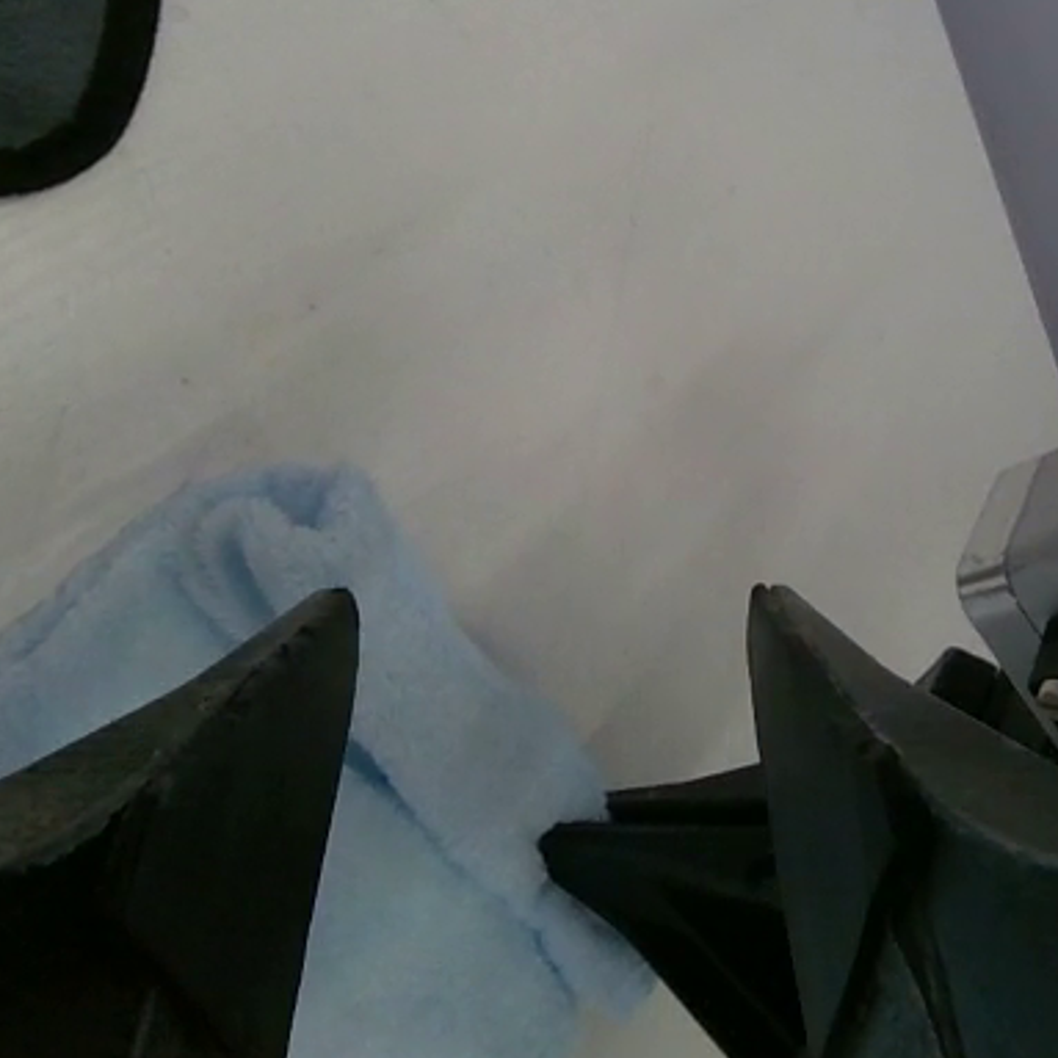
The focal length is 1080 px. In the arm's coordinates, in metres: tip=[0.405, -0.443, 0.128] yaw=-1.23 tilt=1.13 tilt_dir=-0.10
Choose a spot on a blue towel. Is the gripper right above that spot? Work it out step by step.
Blue towel: at (451, 962)
Going straight down, the gripper lands at: (226, 577)
Offset right in the picture ~ 0.057 m
Offset up in the picture ~ -0.090 m
Picture right, in the arm's axes = (cos(yaw), sin(yaw)) = (cos(-1.23), sin(-1.23)) = (0.334, -0.942)
Picture up, in the arm's axes = (-sin(yaw), cos(yaw)) = (0.942, 0.334)
Move = offset right * picture right + offset up * picture up = 0.057 * (0.334, -0.942) + (-0.090) * (0.942, 0.334) = (-0.066, -0.084) m
New position = tip + move = (0.405, -0.443) + (-0.066, -0.084) = (0.339, -0.527) m
Length of the move = sqrt((-0.066)**2 + (-0.084)**2) = 0.107 m
Lined up (within 0.02 m)? 0.107 >= 0.02, so no
